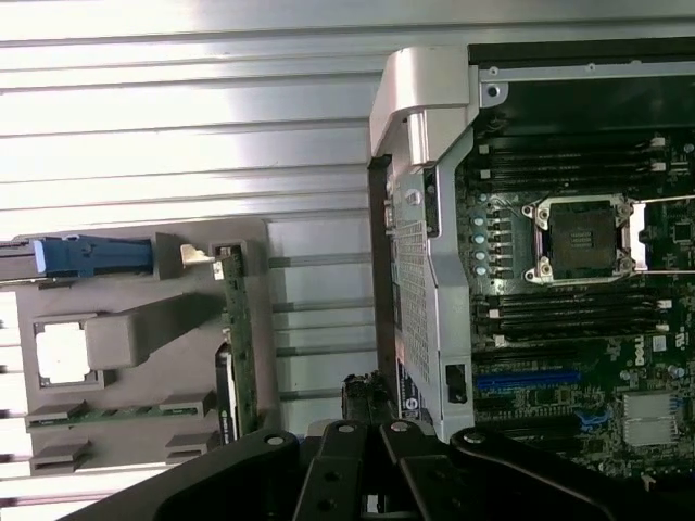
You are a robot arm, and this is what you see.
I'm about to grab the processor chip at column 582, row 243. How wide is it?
About 5.9 cm, judging by the image.
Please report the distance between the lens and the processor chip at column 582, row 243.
Roughly 36.2 cm.
